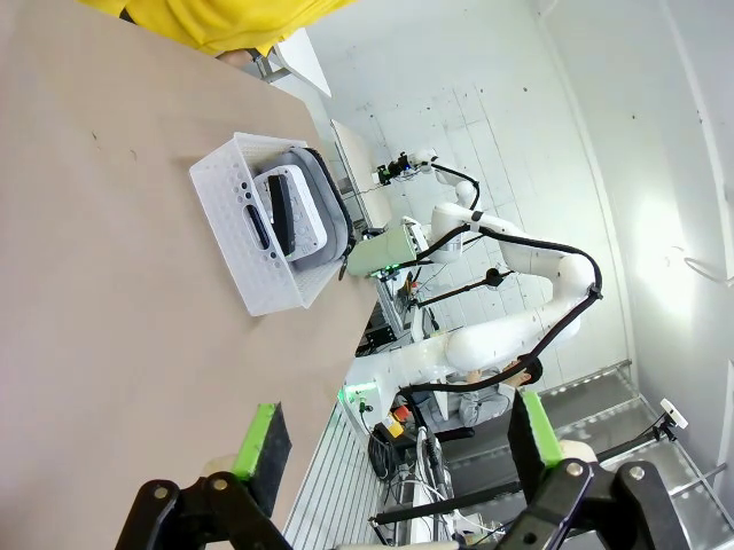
Does the gap between the lens and the spot at pixel (640, 186) exceed 4 ft? True or false?
True.
Depth reading at the spot at pixel (716, 289)? A rough figure will do. Reply in plain English.
That's 6 ft.
Using depth, how far is the spot at pixel (315, 265) from the spot at pixel (428, 108)? A rough figure will do. Reply in plain English.
I get 10 ft.
Which one is less deep in the scene, the spot at pixel (484, 366) or the spot at pixel (428, 108)? Reply in plain English.
The nearer one is the spot at pixel (484, 366).
How far is the spot at pixel (475, 148) from me, looking through this camera? A rough figure will do. Reply in plain English.
Depth: 11 ft.
